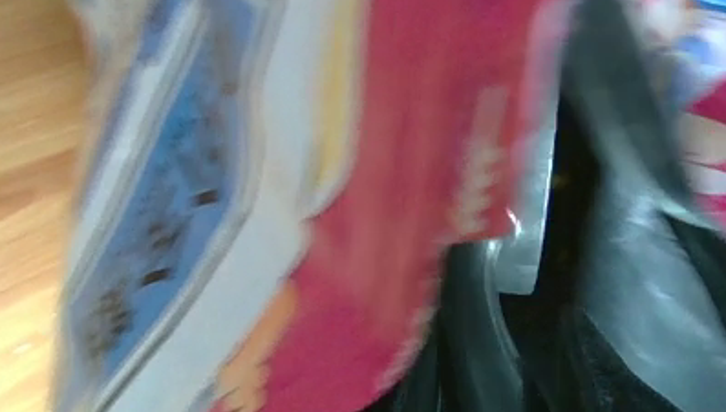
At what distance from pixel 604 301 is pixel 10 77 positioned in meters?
0.215

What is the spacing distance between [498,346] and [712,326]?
64 millimetres

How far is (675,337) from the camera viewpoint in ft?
0.511

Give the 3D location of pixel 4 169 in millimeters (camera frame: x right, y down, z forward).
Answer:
(-117, -12, 289)

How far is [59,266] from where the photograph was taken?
0.310 metres

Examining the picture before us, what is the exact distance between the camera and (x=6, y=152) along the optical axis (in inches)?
11.32

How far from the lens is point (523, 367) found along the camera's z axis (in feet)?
0.392

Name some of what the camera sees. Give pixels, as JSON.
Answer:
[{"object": "bag", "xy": [342, 129]}]

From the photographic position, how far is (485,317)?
0.125 meters

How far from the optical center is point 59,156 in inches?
11.88

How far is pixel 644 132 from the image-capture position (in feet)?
0.485

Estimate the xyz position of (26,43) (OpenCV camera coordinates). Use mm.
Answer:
(-108, -53, 285)

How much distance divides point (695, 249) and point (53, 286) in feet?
0.775

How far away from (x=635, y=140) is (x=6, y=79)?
21.5cm

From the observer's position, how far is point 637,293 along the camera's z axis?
0.517 feet
